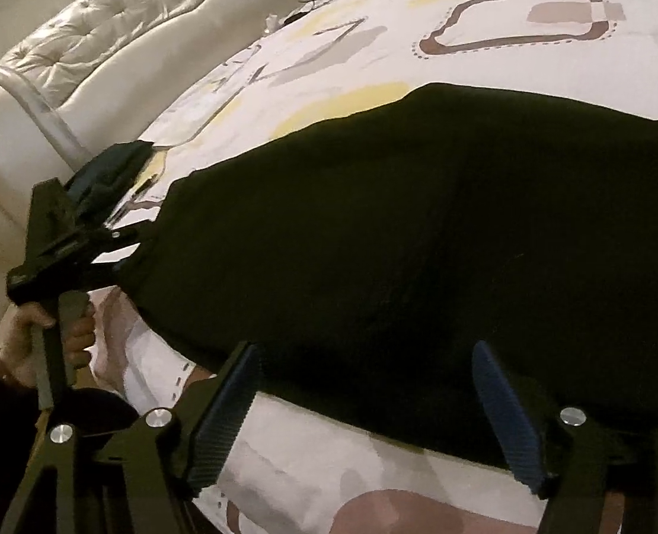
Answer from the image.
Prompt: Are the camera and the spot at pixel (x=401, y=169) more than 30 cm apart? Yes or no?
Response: no

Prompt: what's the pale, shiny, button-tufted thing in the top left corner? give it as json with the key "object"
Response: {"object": "headboard"}

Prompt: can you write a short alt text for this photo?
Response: a large piece of black fabric spread out on a bed with patterned sheets, with a hand-held gripper pinching its left end.

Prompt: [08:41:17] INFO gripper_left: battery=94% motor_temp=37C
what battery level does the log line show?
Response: 94%

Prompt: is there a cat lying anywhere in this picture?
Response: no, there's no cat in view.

